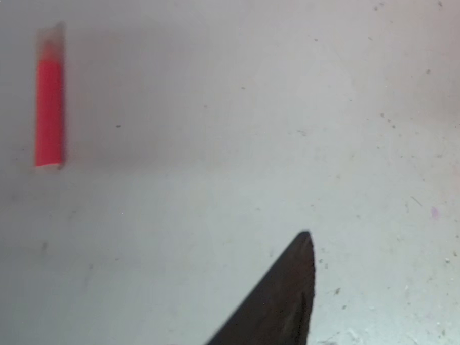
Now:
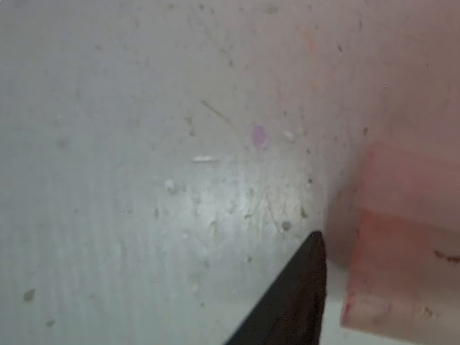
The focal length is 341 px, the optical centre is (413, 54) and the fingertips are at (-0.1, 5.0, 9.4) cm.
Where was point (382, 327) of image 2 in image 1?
out of view
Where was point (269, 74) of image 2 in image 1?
[438, 184]
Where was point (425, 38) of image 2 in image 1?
out of view
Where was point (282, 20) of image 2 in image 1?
[444, 160]
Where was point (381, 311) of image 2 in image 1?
out of view
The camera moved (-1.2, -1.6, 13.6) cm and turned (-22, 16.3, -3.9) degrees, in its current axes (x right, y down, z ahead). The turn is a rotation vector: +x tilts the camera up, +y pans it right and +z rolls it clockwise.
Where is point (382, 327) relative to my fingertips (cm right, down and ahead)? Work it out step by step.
In image 1: out of view, so can't triangulate
Estimated depth ≈ 9.3 cm
Right of the camera ≈ -0.8 cm
Down from the camera ≈ 7.0 cm
From the fingertips = (right, down, depth) − fingertips = (-0.8, 7.0, 9.3) − (-0.1, 5.0, 9.4) = (-0.7, 2.0, -0.1) cm
Between the fingers? maybe
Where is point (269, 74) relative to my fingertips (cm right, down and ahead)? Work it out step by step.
In image 1: (438, 184)
Lens distortion: small
With the camera's turn undone = (438, 184) rotated by (22, -16.3, 3.9) degrees = (336, 46)
Parallax in x = 336 − 269 = 67 px
Pixels from centre = 336 − 413 = -77 px
Depth = (focal length × move right − pixels from centre × move ahead) / parallax = (341 × (-1.2) − (-77) × 13.6) / 67 = (-409.2 − (-1047.2)) / 67 = 638 / 67 = 9.5 cm
Right of the camera = (x − centre x) × depth / focal length = (269 − 413) × 9.5 / 341 = -4.0 cm
Down from the camera = (y − centre y) × depth / focal length = (74 − 54) × 9.5 / 341 = 0.6 cm
From the fingertips = (right, down, depth) − fingertips = (-4.0, 0.6, 9.5) − (-0.1, 5.0, 9.4) = (-3.9, -4.4, 0.1) cm
Between the fingers? no
